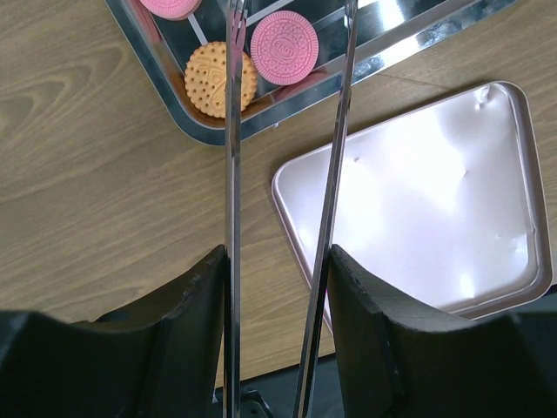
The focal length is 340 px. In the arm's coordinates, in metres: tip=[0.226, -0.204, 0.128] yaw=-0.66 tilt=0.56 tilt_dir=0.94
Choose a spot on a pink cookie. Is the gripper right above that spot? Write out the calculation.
Pink cookie: at (285, 48)
Going straight down, the gripper lands at: (282, 186)
Error right in the image ≈ 0.003 m
Error up in the image ≈ 0.096 m
Image right, in the arm's axes = (cos(yaw), sin(yaw)) = (cos(-0.66), sin(-0.66)) = (0.790, -0.613)
Image up, in the arm's axes = (-sin(yaw), cos(yaw)) = (0.613, 0.790)
Move = error right * image right + error up * image up = 0.003 * (0.790, -0.613) + 0.096 * (0.613, 0.790) = (0.061, 0.074) m
Target = tip + move = (0.226, -0.204) + (0.061, 0.074) = (0.287, -0.130) m
Distance to move = sqrt(0.061^2 + 0.074^2) = 0.096 m
Lined up (within 0.02 m)? 0.096 >= 0.02, so no
